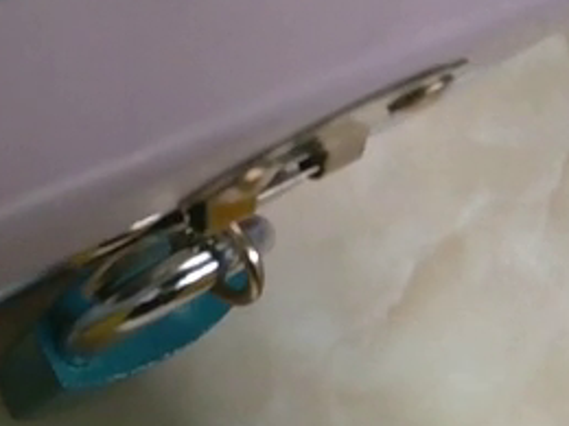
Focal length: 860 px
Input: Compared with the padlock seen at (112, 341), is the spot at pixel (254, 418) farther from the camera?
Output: Yep
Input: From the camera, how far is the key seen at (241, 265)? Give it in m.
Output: It's about 0.087 m away.
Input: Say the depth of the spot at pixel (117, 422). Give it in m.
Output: That's 0.108 m.
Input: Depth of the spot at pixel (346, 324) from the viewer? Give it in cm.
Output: About 12.9 cm.
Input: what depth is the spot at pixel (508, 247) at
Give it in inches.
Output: Estimated at 5.8 in.
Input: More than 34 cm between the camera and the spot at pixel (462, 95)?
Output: Nope
